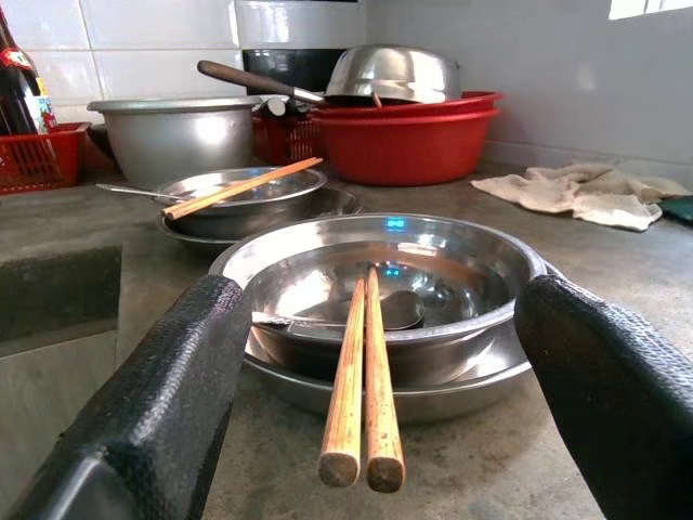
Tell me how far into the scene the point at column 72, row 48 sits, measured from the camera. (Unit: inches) ~32.4 inches
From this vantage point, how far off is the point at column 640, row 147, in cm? ~52.8 centimeters
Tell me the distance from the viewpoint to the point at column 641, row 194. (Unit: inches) ~18.4 inches
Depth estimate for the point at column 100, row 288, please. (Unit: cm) ~43.9 centimeters
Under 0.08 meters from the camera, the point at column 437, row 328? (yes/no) no
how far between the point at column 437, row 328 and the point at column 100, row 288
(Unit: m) ~0.397 meters
